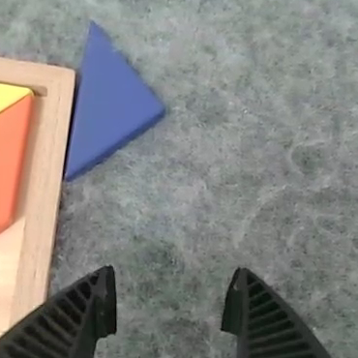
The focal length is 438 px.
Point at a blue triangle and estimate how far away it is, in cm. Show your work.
Position in the image: (106, 100)
Edge pixels: (75, 100), (164, 114)
Apparent size = √((164 - 75)² + (114 - 100)²) = 90 px
Actual size ≈ 3.5 cm
Distance = focal length · actual size / apparent size = 438 · 3.5 / 90 = 17.0 cm
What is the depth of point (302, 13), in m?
0.20
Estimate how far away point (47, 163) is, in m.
0.16
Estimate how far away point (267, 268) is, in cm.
17.0
